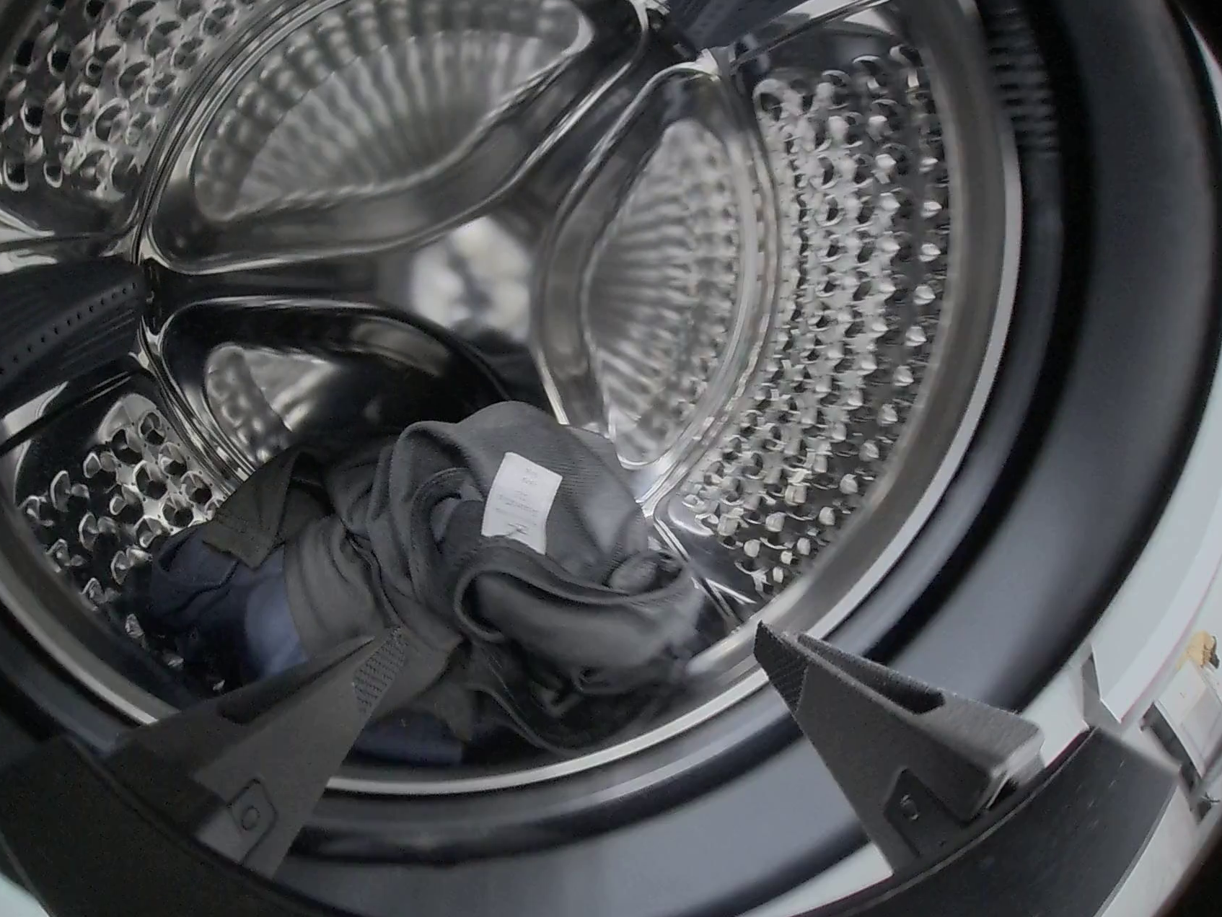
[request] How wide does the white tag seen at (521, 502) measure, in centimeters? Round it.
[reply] 2
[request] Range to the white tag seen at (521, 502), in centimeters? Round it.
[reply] 12
